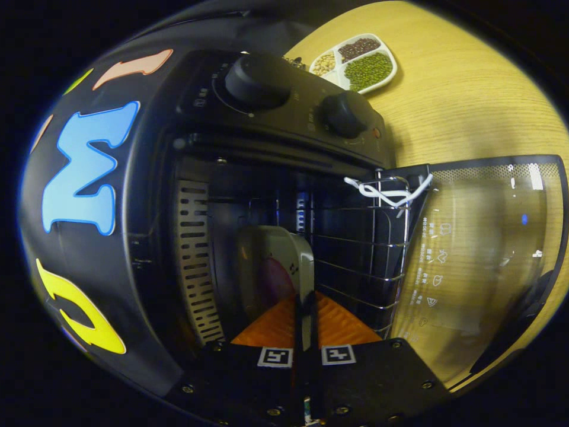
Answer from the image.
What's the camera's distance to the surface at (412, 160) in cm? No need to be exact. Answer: 14
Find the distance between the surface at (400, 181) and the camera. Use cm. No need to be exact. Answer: 11
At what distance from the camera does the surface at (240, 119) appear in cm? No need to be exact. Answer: 8
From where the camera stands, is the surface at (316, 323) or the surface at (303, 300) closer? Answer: surface at (316, 323)
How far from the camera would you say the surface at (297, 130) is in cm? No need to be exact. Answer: 9
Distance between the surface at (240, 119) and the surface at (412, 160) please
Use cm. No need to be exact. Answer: 16
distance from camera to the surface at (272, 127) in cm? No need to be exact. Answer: 9
